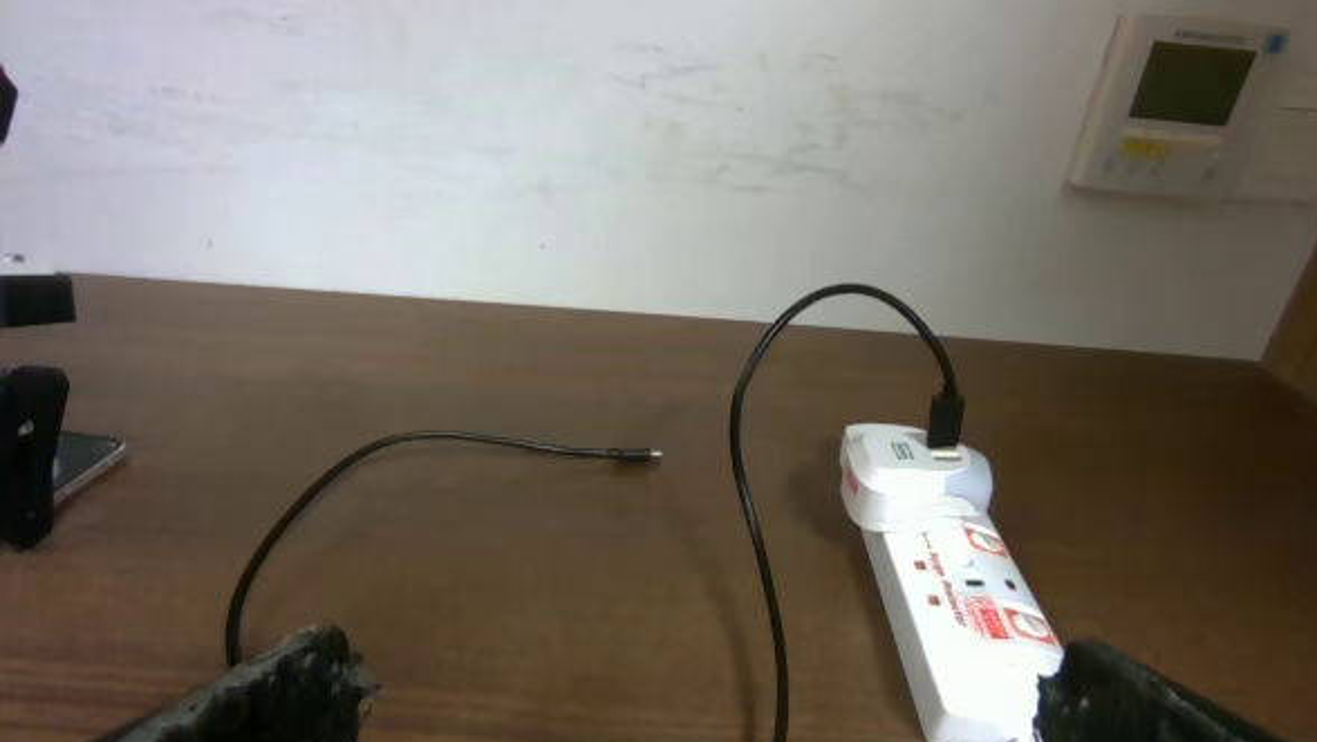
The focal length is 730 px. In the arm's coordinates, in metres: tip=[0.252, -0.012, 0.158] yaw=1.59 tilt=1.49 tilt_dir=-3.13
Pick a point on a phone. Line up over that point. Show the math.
Phone: pixel (92, 451)
Where the gripper would land: below the image
Gap right in the image ≈ -0.324 m
Gap up in the image ≈ 0.257 m
Image right, in the arm's axes = (cos(yaw), sin(yaw)) = (cos(1.59), sin(1.59)) = (-0.019, 1.000)
Image up, in the arm's axes = (-sin(yaw), cos(yaw)) = (-1.000, -0.019)
Move = gap right · image right + gap up · image up = -0.324 · (-0.019, 1.000) + 0.257 · (-1.000, -0.019) = (-0.251, -0.329) m
New position = tip + move = (0.252, -0.012) + (-0.251, -0.329) = (0.001, -0.341) m
Distance to move = √((-0.251)² + (-0.329)²) = 0.414 m
Lined up before the move (within 0.02 m)? 0.414 ≥ 0.02, so no
